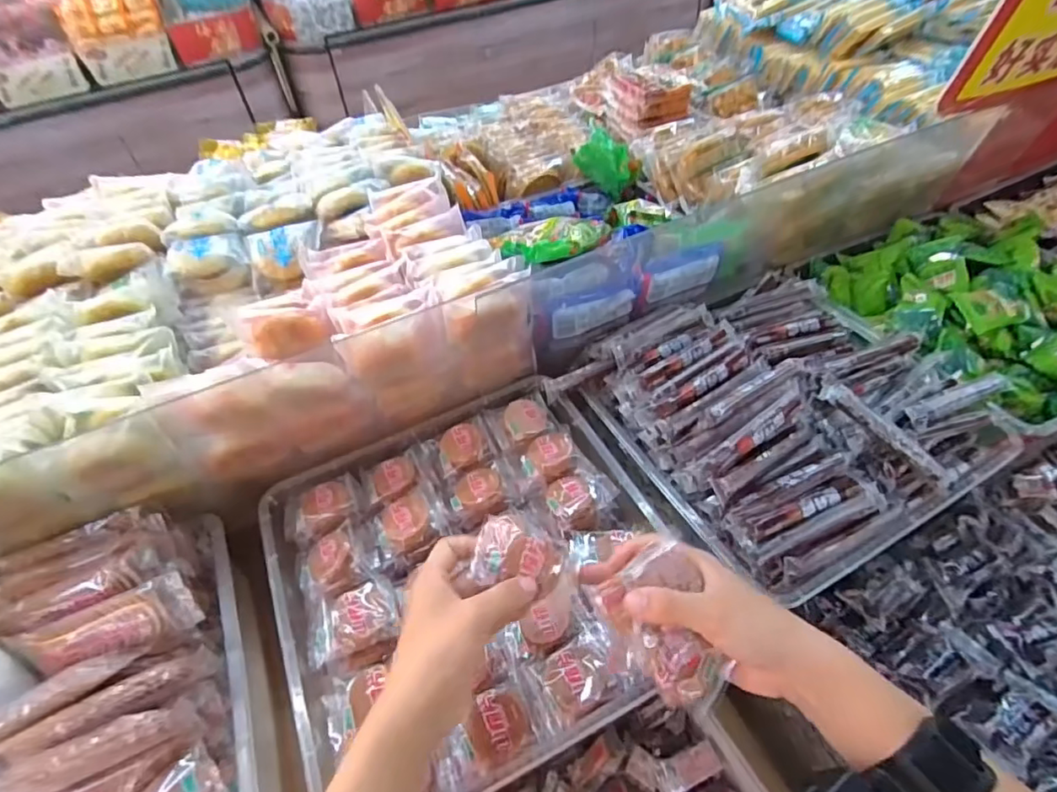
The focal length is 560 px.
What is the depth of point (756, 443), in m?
0.491
